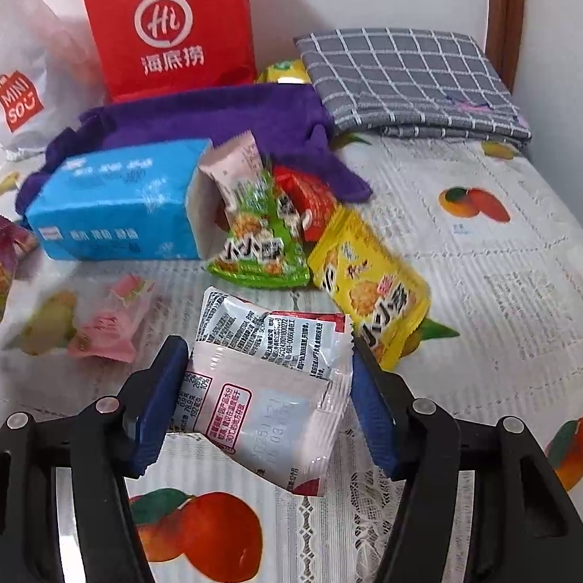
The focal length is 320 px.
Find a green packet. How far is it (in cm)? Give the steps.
Position in the image: (260, 255)
Opposite edges: (252, 287), (288, 197)
Apparent size = sqrt((288 - 252)**2 + (287 - 197)**2) = 97 px
Physical size ~ 6.3 cm
Depth = focal length * physical size / apparent size = 320 * 6.3 / 97 = 20.8 cm
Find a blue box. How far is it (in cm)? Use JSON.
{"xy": [136, 200], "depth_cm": 20.4}
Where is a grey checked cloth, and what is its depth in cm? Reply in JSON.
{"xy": [403, 82], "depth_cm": 38.0}
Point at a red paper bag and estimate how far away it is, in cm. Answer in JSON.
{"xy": [168, 9], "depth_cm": 31.9}
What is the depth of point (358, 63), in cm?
39.5
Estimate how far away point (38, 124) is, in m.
0.389
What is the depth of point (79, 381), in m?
0.171
